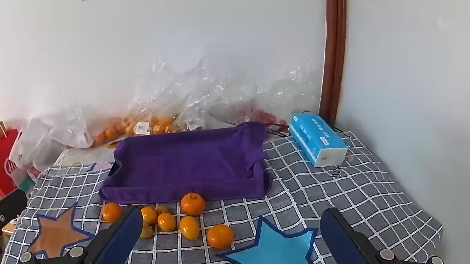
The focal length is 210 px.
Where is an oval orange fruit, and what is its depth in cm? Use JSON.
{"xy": [219, 235], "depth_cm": 29.8}
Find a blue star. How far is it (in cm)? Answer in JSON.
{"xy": [278, 261], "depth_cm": 27.8}
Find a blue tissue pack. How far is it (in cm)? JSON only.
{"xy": [319, 142], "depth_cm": 43.3}
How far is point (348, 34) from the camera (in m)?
0.539
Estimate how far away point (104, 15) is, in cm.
46.7
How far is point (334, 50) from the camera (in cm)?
60.6
